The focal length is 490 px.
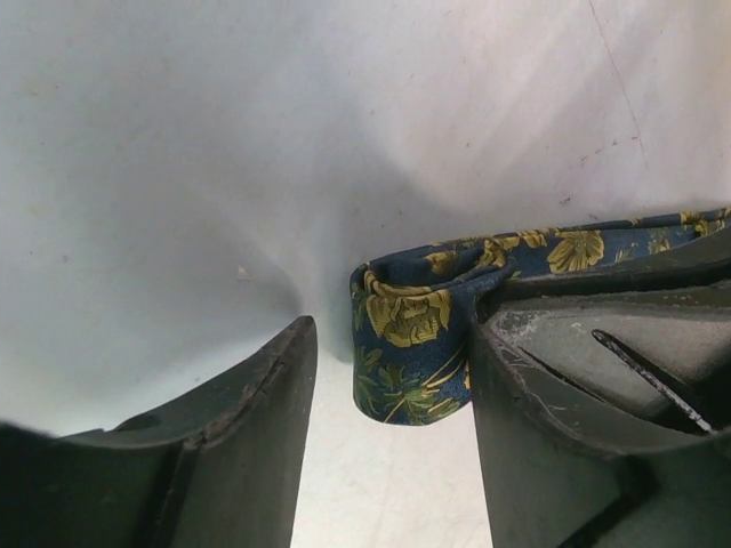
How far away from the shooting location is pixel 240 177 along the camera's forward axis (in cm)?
13.4

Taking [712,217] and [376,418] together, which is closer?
[376,418]

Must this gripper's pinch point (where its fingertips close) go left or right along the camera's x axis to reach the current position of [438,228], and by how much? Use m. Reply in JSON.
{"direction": "right", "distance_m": 0.020}

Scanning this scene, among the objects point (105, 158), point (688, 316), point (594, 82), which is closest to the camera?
point (105, 158)

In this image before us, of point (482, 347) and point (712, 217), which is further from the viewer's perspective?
point (712, 217)

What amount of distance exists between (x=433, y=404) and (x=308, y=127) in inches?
3.54

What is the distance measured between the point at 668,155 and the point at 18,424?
319 millimetres

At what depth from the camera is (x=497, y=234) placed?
203mm

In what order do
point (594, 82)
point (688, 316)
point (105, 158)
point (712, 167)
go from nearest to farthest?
point (105, 158) → point (688, 316) → point (594, 82) → point (712, 167)

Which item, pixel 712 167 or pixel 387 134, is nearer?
pixel 387 134

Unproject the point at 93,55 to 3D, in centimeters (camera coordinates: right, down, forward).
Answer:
(-5.8, -4.7, 10.8)

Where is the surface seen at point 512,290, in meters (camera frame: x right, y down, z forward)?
(0.052, 0.006, 0.170)

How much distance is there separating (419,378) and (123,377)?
0.264 ft

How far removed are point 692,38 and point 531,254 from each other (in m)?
0.170

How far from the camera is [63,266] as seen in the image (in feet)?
0.381

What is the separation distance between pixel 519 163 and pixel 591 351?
84 millimetres

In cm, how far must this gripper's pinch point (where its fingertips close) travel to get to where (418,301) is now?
1.5

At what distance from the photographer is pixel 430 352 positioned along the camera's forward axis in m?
0.144

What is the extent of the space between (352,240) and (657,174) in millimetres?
212

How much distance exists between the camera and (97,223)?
11.8 cm

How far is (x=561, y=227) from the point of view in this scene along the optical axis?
0.229 metres

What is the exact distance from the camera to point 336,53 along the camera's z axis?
139 mm

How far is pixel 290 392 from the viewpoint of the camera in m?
0.120

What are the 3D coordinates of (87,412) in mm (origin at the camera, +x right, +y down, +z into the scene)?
(-71, 35, 129)

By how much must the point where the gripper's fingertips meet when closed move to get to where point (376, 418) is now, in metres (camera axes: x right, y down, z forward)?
(-0.004, 0.026, 0.002)

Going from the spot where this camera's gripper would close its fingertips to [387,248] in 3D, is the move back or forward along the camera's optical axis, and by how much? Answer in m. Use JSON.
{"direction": "forward", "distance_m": 0.021}

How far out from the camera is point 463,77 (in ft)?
0.551
